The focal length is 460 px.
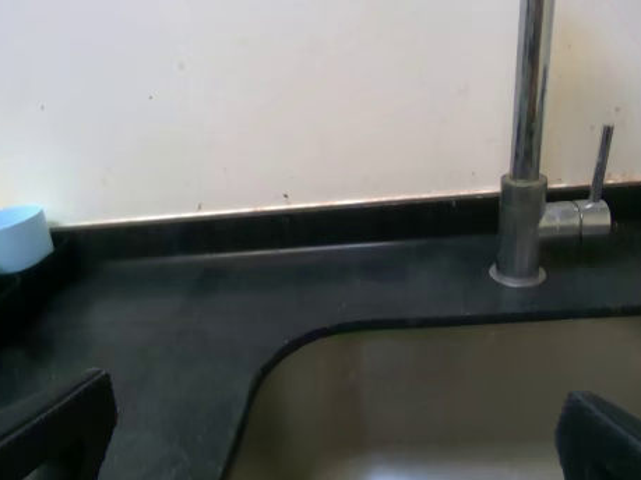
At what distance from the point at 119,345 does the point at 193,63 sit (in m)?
0.283

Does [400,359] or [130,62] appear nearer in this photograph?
[400,359]

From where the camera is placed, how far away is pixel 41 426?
76 mm

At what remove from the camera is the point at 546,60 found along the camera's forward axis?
1.125ft

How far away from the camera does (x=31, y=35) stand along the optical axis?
466mm

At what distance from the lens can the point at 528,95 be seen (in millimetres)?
351

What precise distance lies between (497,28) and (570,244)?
0.220 m

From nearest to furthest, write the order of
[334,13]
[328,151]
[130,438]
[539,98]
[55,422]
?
[55,422]
[130,438]
[539,98]
[334,13]
[328,151]

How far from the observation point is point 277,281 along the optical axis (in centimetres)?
45.7

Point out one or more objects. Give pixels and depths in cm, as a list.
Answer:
- chrome tap (525, 184): 37.5 cm

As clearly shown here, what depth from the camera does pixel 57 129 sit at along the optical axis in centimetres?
50.4

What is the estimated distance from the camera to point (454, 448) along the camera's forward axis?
0.393m

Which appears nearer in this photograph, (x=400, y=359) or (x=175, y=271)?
(x=400, y=359)

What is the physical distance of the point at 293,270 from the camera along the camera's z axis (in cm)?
47.4

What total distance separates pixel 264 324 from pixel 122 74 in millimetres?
300

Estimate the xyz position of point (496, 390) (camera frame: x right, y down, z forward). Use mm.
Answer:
(150, 128, 382)

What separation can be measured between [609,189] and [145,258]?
52.6 centimetres

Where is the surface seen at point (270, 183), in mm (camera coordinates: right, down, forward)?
(-56, -63, 516)
